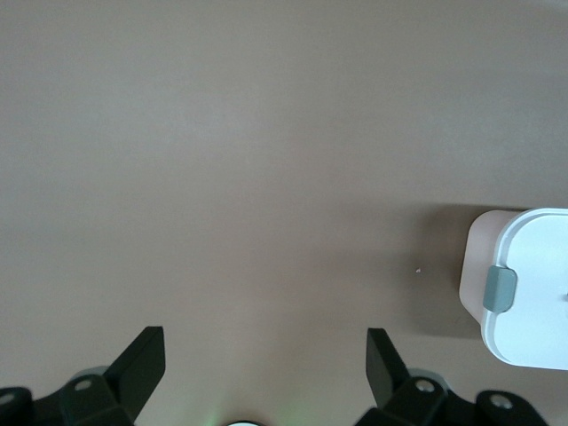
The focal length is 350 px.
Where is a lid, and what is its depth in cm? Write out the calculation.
Position in the image: (525, 299)
Opposite edges: (524, 212), (524, 365)
Size in the image = 365 - 212 = 153 px
Real size ≈ 22.7 cm
Depth = focal length * real size / size in the image = 350 * 22.7 / 153 = 51.9 cm
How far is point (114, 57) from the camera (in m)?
0.58
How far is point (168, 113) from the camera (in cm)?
59.7
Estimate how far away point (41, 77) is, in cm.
59.0
